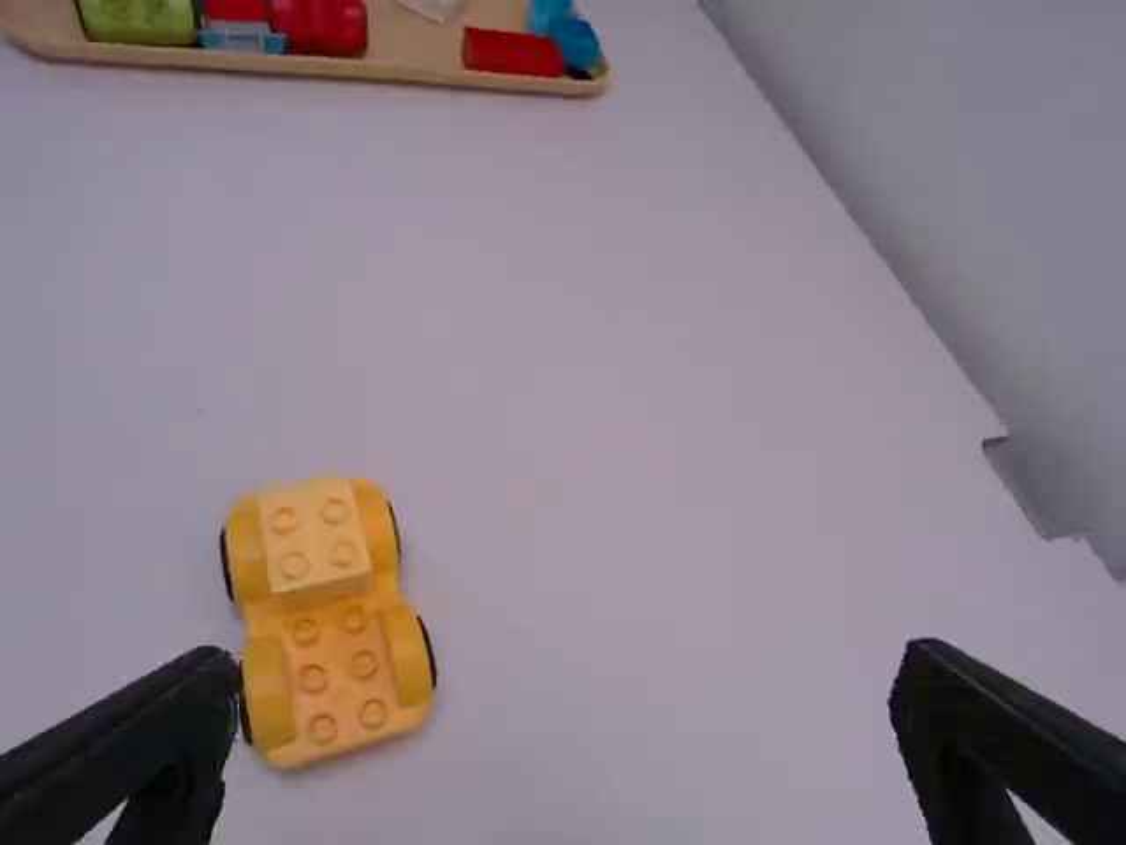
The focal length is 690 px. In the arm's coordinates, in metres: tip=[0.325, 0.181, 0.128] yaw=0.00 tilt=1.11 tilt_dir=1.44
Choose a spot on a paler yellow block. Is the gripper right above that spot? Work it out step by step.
Paler yellow block: at (338, 659)
Spot straight below the gripper: (435, 834)
Gap right in the image ~ -0.040 m
Gap up in the image ~ 0.047 m
Image right, in the arm's axes = (cos(yaw), sin(yaw)) = (cos(0.00), sin(0.00)) = (1.000, 0.000)
Image up, in the arm's axes = (-sin(yaw), cos(yaw)) = (0.000, 1.000)
Move = gap right * image right + gap up * image up = -0.040 * (1.000, 0.000) + 0.047 * (0.000, 1.000) = (-0.040, 0.047) m
Goal = tip + move = (0.325, 0.181) + (-0.040, 0.047) = (0.285, 0.228) m
Distance to move = sqrt((-0.040)**2 + 0.047**2) = 0.062 m
Lined up (within 0.02 m)? 0.062 >= 0.02, so no
